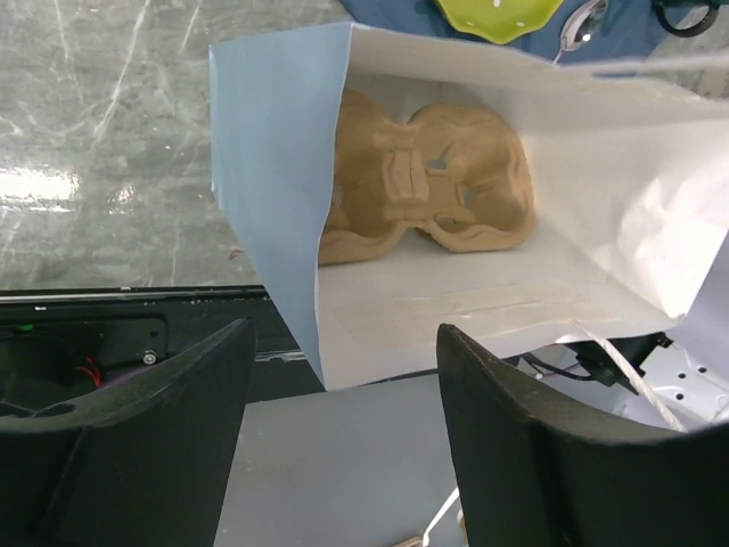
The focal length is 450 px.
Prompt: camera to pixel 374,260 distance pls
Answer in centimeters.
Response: 26.9 cm

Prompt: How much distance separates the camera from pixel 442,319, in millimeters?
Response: 217 mm

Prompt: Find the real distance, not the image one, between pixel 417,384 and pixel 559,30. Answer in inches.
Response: 16.6 in

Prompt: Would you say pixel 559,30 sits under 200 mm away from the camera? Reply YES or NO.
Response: NO

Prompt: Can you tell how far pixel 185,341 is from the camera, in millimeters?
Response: 405 mm

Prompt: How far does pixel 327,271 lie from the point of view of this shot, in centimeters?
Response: 24.9 cm

